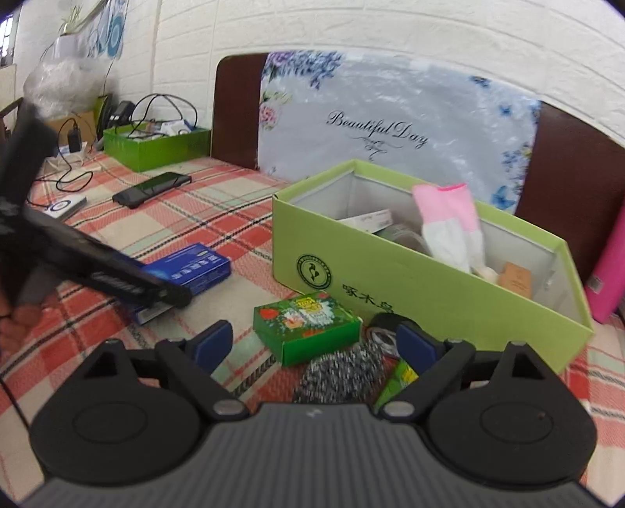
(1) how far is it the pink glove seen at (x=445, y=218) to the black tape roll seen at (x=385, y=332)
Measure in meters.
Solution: 0.13
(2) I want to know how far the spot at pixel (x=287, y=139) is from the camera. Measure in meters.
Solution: 0.52
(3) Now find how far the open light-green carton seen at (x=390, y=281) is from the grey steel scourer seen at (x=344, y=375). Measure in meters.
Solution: 0.08
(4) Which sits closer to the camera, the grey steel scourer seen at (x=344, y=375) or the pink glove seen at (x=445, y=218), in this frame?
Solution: grey steel scourer
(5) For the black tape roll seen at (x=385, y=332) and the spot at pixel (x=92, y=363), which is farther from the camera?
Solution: black tape roll seen at (x=385, y=332)
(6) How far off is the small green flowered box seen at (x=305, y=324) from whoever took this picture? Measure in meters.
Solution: 0.20
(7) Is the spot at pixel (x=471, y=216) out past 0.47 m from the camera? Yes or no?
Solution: no
